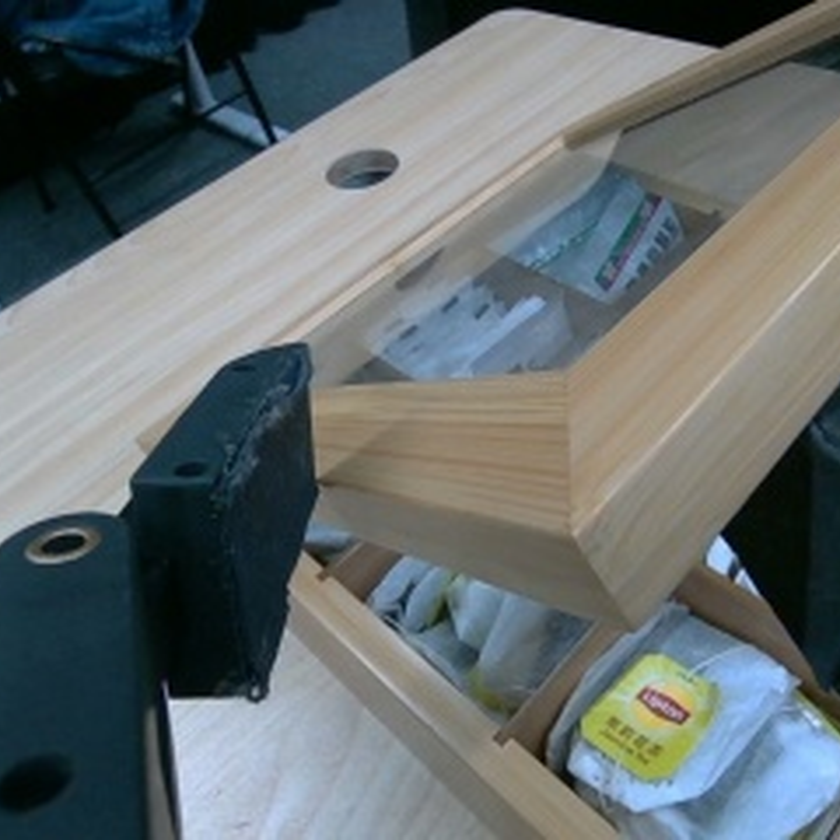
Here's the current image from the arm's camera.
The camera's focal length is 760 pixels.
(1) What's the grasp width for the yellow tag? Give it in millimeters. Return JSON.
Solution: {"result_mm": 24}
